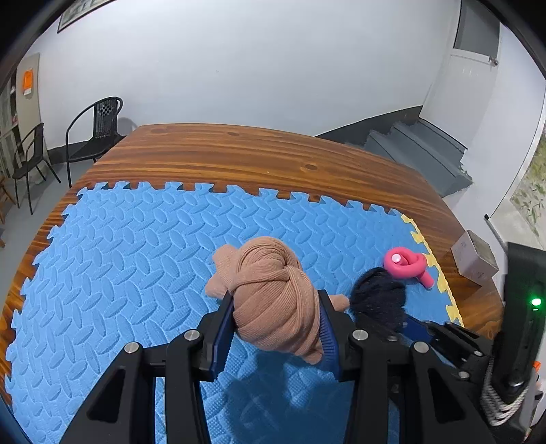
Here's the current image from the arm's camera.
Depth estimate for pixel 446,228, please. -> approx. 0.399 m
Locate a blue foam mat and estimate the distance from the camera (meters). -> 137,256, 0.181 m
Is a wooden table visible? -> yes
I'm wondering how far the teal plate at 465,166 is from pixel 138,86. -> teal plate not visible
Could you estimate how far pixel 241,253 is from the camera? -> approx. 0.116 m
